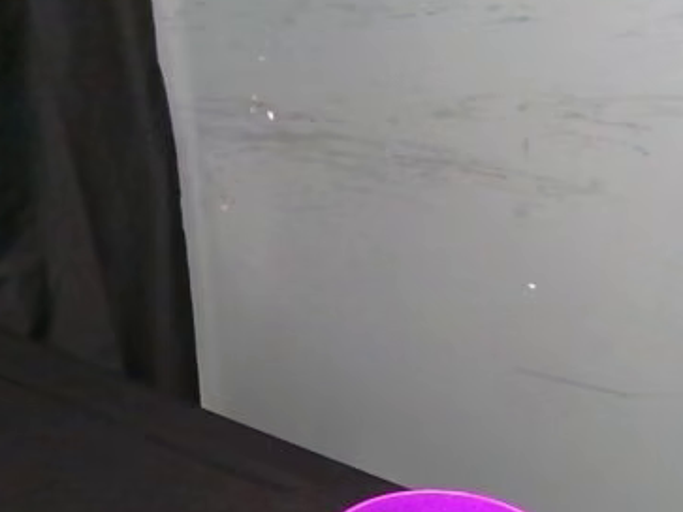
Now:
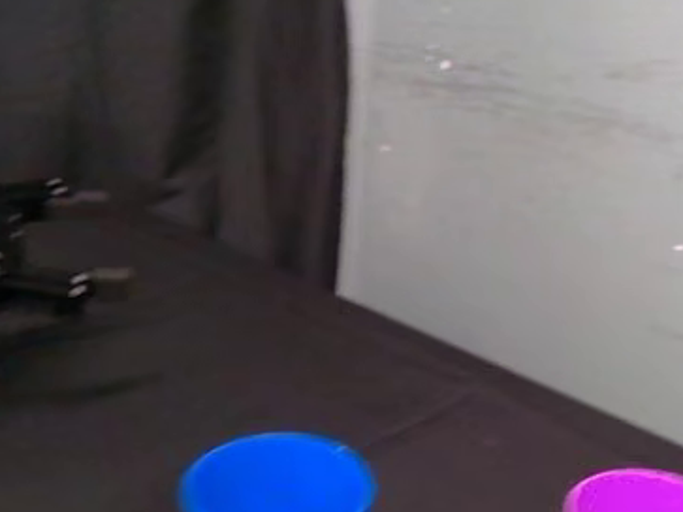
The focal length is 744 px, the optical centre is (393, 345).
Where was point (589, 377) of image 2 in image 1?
[465, 427]
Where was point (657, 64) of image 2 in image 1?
[481, 100]
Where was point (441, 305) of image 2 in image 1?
[306, 366]
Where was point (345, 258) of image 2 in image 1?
[201, 330]
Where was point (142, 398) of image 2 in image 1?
out of view
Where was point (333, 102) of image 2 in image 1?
[160, 165]
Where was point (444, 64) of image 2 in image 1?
[270, 115]
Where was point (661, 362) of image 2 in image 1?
[532, 405]
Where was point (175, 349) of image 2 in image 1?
out of view
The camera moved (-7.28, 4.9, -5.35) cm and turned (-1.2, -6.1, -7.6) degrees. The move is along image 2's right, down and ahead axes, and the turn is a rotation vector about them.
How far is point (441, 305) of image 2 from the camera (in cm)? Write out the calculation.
Match in image 1: (306, 366)
Lens distortion: small
Without the rotation = (306, 366) rotated by (1.2, 6.1, 7.6) degrees = (384, 344)
Shift in x = 384 - 441 = -57 px
Pixels from centre = 384 - 393 = -9 px
Depth = (focal length * move right - pixels from centre * move ahead) / shift = (744 * (-7.28) - (-9) * (-5.35)) / (-57) = (-5416.32 - 48.15) / (-57) = -5464.47 / (-57) = 95.9 cm
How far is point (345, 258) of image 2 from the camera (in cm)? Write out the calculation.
Match in image 1: (201, 330)
Lens distortion: small
Without the rotation = (201, 330) rotated by (1.2, 6.1, 7.6) degrees = (288, 295)
Shift in x = 288 - 345 = -57 px
Pixels from centre = 288 - 393 = -105 px
Depth = (focal length * move right - pixels from centre * move ahead) / shift = (744 * (-7.28) - (-105) * (-5.35)) / (-57) = (-5416.32 - 561.75) / (-57) = -5978.07 / (-57) = 104.9 cm
